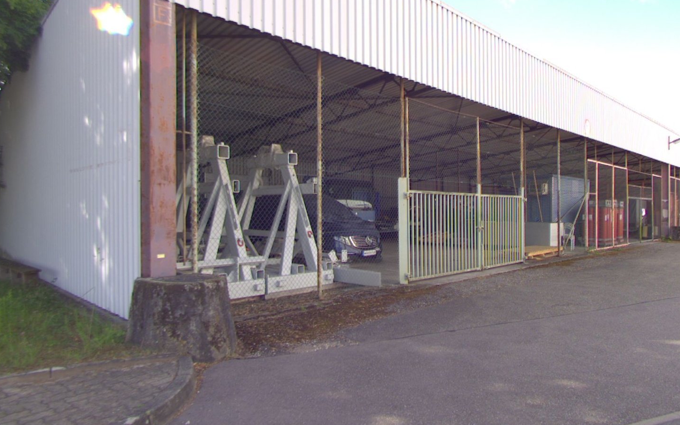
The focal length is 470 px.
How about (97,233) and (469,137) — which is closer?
(97,233)

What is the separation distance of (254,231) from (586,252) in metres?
11.4

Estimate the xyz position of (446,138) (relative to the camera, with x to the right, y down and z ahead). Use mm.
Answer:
(5265, -3530, 22976)

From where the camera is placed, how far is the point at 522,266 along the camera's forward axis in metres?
11.8

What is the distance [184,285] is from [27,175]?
8.18m

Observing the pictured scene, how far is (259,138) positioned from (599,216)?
13.7m

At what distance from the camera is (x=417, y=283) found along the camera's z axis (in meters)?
9.18

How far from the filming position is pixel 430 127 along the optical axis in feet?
67.5

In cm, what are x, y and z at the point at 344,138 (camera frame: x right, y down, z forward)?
(26, -328, 2167)

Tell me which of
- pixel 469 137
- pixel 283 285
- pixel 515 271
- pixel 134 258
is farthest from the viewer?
pixel 469 137

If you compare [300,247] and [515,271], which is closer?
[300,247]

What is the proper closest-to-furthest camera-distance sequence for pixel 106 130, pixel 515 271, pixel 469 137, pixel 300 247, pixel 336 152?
1. pixel 106 130
2. pixel 300 247
3. pixel 515 271
4. pixel 469 137
5. pixel 336 152

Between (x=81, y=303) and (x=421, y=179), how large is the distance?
25.5 m

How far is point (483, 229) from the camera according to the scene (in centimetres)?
1113

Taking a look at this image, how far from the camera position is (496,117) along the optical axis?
18735 millimetres

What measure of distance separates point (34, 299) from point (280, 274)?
389cm

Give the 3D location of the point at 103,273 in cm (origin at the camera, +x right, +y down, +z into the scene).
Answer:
(-343, 86, 696)

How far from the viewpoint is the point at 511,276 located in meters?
10.3

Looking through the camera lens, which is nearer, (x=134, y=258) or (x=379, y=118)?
(x=134, y=258)

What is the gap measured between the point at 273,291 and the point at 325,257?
5.32ft

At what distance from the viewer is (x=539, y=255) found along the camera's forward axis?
14.0m

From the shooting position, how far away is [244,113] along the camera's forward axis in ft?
53.4

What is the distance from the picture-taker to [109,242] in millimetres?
6723
